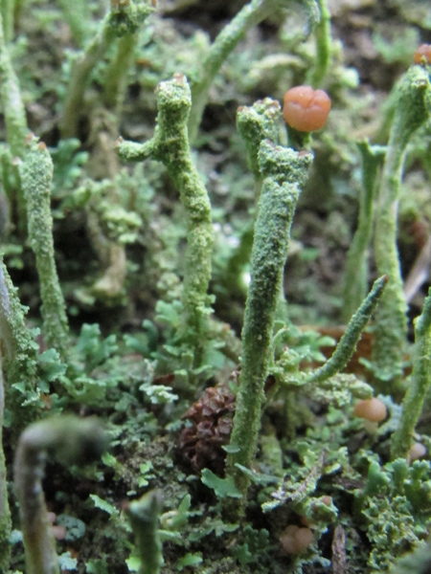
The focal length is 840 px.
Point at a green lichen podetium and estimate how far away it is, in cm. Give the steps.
Pixel: (264, 295)
Opposite edges: (244, 501), (284, 148)
Size in the image = sqrt((284 - 244)**2 + (501 - 148)**2) = 355 px
True size ~ 1.8 cm
Depth = focal length * true size / size in the image = 840 * 1.8 / 355 = 4.3 cm
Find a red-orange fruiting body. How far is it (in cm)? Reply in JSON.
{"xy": [306, 108], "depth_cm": 4.7}
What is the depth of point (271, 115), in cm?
4.7
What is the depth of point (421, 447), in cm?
5.0
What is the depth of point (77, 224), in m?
0.059
